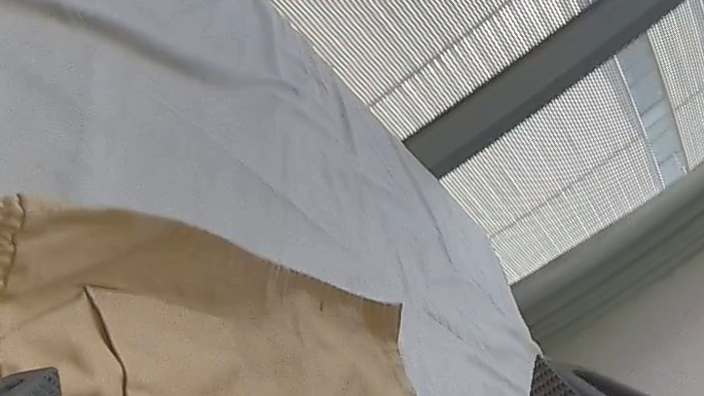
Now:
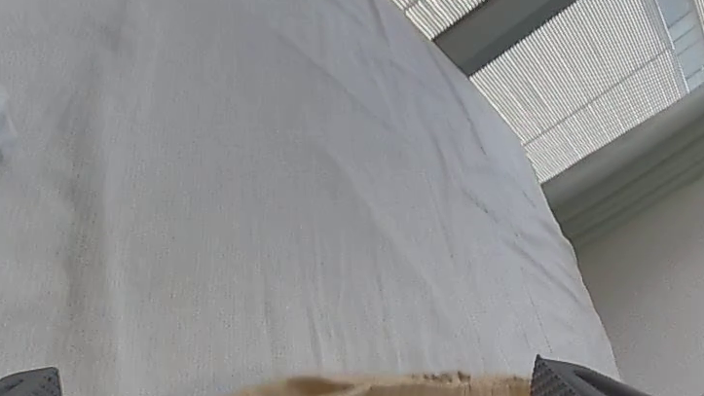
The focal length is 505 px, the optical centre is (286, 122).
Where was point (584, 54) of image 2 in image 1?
[559, 149]
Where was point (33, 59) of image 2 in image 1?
out of view
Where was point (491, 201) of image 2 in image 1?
[458, 311]
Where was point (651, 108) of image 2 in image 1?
[627, 201]
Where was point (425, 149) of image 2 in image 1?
[389, 264]
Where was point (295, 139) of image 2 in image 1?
hidden
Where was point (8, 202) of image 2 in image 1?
out of view
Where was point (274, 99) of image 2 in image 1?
[230, 232]
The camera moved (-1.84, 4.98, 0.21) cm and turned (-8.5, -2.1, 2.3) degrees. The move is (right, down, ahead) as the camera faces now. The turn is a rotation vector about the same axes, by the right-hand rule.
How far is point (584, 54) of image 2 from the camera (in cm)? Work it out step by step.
In image 1: (559, 149)
Lens distortion: too large to triangulate
Estimated depth ≈ 145.9 cm
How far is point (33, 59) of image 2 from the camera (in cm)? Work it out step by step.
In image 1: out of view, so can't triangulate
Estimated depth ≈ 24.6 cm
